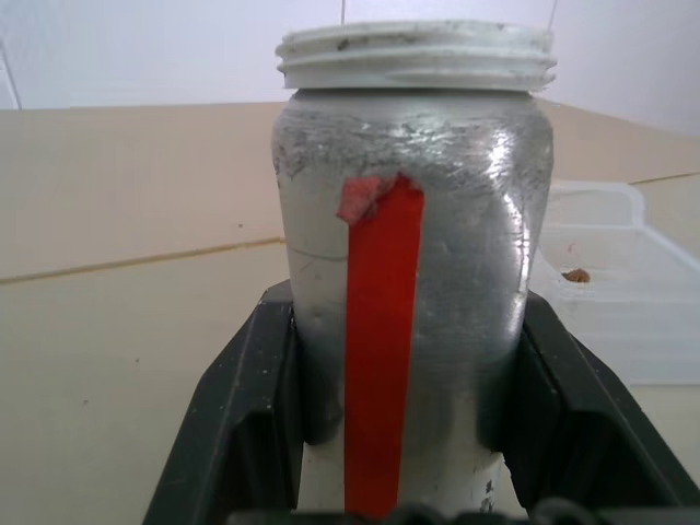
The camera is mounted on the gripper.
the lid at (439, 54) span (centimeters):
4.0
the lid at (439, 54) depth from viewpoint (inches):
2.2
